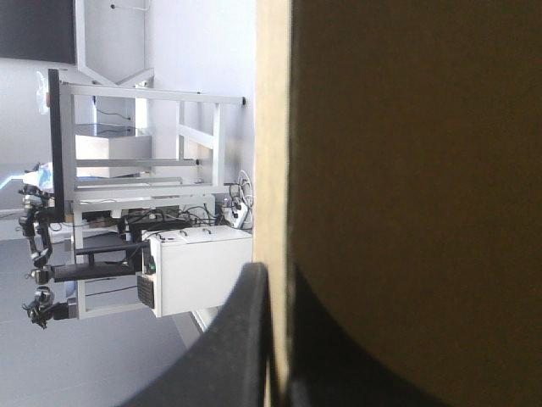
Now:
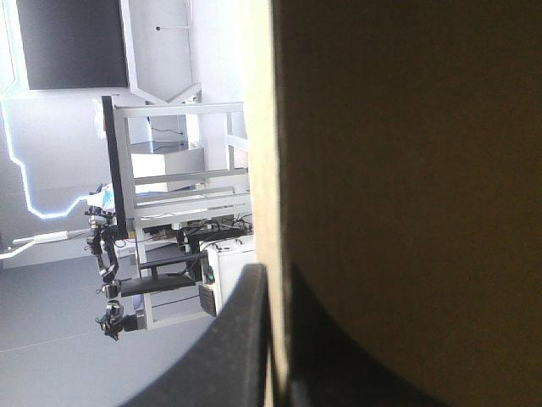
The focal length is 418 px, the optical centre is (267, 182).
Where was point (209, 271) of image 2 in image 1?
[150, 261]
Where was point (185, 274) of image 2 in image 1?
[125, 263]
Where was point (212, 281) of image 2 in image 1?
[153, 271]
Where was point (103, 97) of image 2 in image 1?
[50, 70]
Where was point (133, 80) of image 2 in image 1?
[81, 57]
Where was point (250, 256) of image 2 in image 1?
[193, 248]
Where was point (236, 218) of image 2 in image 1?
[182, 209]
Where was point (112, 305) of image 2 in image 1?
[41, 292]
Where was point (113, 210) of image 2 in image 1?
[50, 191]
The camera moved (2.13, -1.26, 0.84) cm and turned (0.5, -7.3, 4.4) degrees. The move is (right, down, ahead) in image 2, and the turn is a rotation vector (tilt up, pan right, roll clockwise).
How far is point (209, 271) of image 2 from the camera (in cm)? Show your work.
In image 1: (150, 261)
Lens distortion: small
Without the rotation = (150, 261) rotated by (-0.5, 7.3, -4.4) degrees = (212, 269)
Shift in x = 212 - 209 = 3 px, too small to triangulate
Estimated depth ≈ 253.0 cm
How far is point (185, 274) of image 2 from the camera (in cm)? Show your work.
In image 1: (125, 263)
Lens distortion: small
Without the rotation = (125, 263) rotated by (-0.5, 7.3, -4.4) degrees = (188, 272)
Shift in x = 188 - 185 = 3 px, too small to triangulate
Estimated depth ≈ 270.5 cm
